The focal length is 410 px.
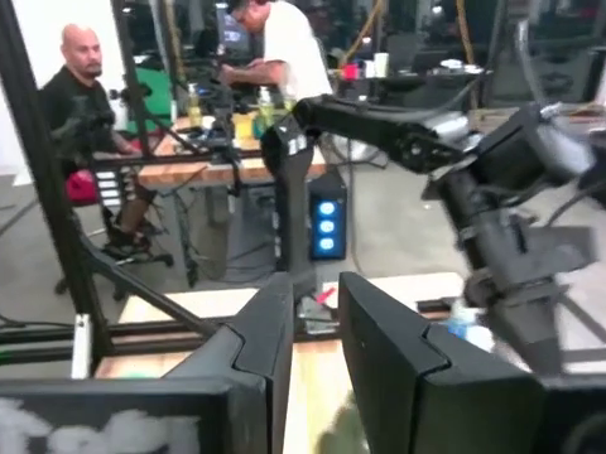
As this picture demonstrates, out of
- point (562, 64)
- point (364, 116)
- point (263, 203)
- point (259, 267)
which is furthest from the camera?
point (562, 64)

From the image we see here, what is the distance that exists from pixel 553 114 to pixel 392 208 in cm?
290.7

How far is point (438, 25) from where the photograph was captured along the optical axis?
452.5cm

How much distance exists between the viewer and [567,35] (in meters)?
4.670

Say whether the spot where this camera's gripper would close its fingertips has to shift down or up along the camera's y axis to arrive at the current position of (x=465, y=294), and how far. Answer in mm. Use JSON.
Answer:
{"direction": "down", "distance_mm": 54}

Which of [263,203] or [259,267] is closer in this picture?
[259,267]

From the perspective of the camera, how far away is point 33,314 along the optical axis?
2.209m

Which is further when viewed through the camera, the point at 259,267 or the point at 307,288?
the point at 259,267

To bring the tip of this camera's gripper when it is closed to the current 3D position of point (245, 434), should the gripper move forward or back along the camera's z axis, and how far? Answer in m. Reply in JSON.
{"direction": "back", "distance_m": 0.068}

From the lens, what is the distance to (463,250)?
416 millimetres

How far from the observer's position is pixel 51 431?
33mm

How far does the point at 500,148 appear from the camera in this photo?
38.3 centimetres

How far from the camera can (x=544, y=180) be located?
1.184 feet

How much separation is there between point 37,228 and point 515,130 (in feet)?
11.719

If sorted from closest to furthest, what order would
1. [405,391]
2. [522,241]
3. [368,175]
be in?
[405,391] < [522,241] < [368,175]

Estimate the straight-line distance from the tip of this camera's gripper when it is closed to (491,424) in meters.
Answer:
0.067

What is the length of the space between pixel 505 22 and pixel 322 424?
5257mm

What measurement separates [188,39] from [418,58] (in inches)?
93.48

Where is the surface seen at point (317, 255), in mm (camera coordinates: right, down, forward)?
(86, 172, 2537)

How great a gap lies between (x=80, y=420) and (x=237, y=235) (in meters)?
2.423

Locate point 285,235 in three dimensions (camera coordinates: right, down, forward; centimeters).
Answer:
(-2.9, 1.3, 69.1)

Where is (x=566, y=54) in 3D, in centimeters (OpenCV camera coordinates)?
(299.6, -196.5, 475.6)

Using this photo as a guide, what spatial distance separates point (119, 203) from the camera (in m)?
1.834

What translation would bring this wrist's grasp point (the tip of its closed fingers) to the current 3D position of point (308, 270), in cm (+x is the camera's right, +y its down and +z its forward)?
(0.4, 6.0, 63.3)

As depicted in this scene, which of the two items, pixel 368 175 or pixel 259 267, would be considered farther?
pixel 368 175

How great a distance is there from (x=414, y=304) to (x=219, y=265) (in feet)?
4.923

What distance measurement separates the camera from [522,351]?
14.98 inches
